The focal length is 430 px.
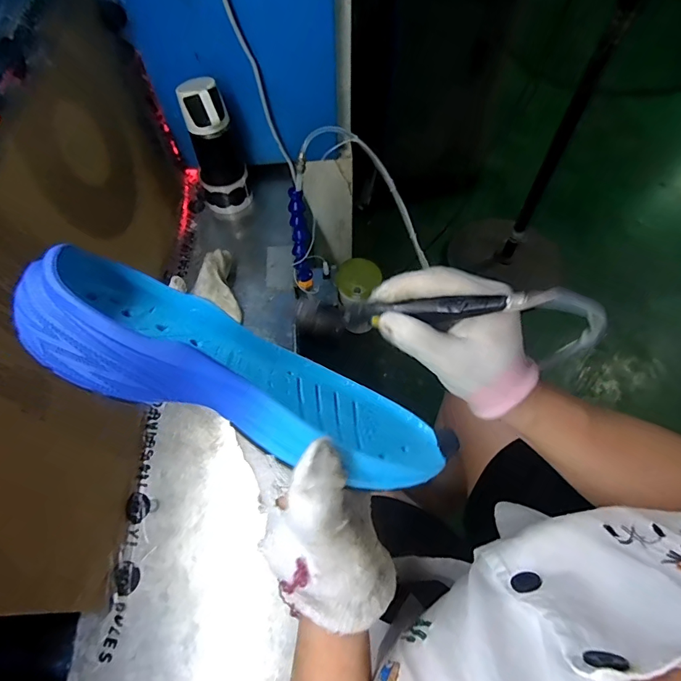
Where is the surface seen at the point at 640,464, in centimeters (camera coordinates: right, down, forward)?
(21.9, 9.0, 31.1)

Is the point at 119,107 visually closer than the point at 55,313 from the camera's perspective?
No

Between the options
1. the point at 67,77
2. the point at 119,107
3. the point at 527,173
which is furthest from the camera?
the point at 527,173

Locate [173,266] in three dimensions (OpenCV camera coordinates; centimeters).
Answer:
(-26.2, -11.5, 66.7)

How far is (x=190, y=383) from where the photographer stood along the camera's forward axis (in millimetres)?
214

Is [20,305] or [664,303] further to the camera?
[664,303]

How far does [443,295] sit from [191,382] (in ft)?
0.505

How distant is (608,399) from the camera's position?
127.3 centimetres

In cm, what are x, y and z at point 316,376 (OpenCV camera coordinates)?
(-1.6, 2.5, 29.6)

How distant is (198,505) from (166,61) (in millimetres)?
614

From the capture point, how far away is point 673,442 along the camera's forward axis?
0.325 m

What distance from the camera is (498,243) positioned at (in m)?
1.564

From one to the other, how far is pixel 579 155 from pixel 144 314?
2.071 metres

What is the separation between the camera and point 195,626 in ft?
1.465

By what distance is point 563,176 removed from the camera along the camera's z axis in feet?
5.456

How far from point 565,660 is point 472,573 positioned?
0.099 m

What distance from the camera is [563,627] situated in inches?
8.10

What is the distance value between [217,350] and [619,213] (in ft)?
5.998

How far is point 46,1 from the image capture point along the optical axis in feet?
1.481

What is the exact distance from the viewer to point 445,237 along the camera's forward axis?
1558 mm

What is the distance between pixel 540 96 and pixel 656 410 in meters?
1.093

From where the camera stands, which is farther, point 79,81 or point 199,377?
point 79,81

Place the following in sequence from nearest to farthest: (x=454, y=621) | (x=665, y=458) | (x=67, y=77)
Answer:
(x=454, y=621) → (x=665, y=458) → (x=67, y=77)
